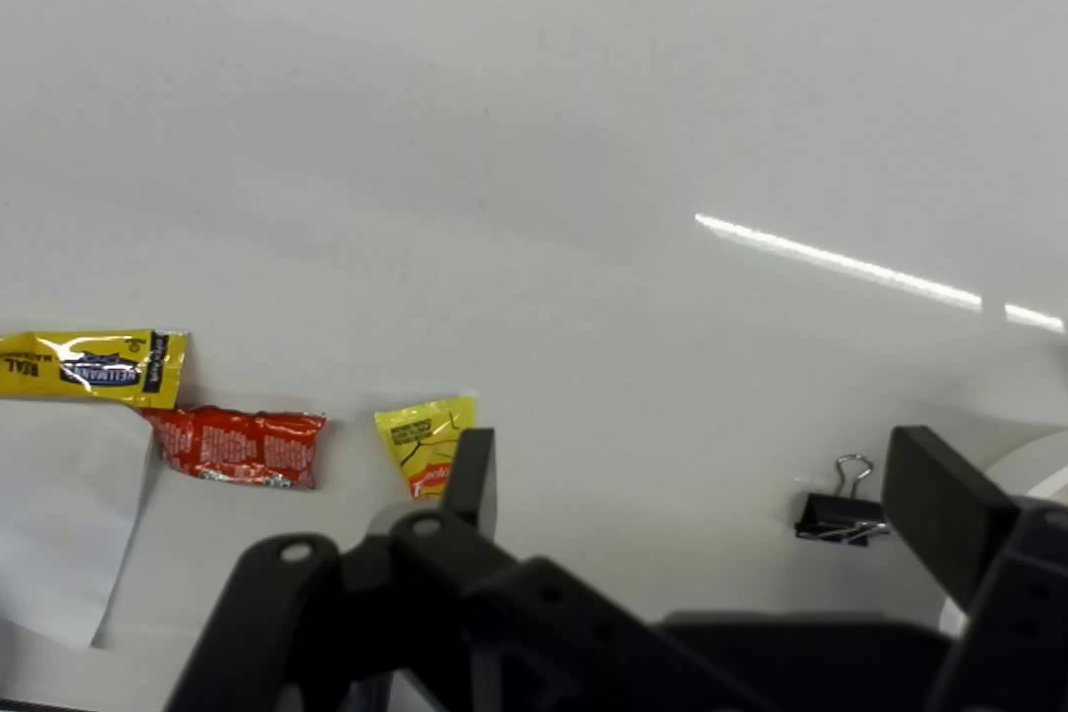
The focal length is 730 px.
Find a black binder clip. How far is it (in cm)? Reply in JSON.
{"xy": [841, 519], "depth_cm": 30.7}
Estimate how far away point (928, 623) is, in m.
0.34
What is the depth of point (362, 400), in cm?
28.4
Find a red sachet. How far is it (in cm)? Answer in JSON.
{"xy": [240, 445], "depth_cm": 27.6}
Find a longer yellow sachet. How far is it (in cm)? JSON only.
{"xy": [106, 369], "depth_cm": 26.2}
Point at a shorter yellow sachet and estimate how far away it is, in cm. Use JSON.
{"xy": [423, 440], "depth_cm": 28.5}
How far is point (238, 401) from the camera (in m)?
0.28
